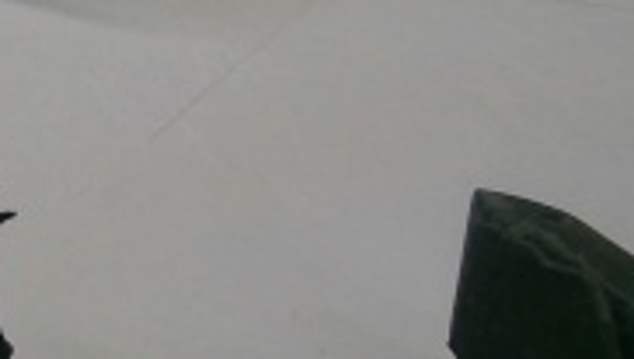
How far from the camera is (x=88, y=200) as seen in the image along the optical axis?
214mm

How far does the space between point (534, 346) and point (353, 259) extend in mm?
106

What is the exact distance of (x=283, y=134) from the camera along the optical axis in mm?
237

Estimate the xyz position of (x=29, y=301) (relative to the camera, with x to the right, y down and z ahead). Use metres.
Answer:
(-0.073, 0.031, 0.183)

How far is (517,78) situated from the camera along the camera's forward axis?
25.6 centimetres

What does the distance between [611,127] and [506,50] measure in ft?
0.161

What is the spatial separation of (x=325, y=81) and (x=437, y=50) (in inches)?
1.59

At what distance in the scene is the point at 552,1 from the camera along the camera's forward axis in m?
0.294

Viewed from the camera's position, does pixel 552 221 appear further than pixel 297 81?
No

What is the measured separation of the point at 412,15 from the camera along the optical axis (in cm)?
29.1

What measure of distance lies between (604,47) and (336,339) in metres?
0.148

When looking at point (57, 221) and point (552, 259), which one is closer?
point (552, 259)

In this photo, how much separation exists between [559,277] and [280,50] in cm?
20.1

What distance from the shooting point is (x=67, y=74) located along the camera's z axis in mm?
268

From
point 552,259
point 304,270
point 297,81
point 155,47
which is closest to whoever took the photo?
point 552,259

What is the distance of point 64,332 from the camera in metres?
0.175

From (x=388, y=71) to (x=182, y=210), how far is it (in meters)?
0.091

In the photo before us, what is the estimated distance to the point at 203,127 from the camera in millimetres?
240

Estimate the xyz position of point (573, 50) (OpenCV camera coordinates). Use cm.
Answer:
(8.0, -4.1, 26.8)

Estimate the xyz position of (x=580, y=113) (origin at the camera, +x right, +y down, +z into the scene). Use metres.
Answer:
(0.074, -0.019, 0.240)

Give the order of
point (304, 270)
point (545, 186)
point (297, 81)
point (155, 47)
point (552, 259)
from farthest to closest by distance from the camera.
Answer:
point (155, 47), point (297, 81), point (545, 186), point (304, 270), point (552, 259)

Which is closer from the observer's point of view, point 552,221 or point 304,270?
point 552,221

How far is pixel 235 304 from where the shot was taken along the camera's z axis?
18.4 centimetres
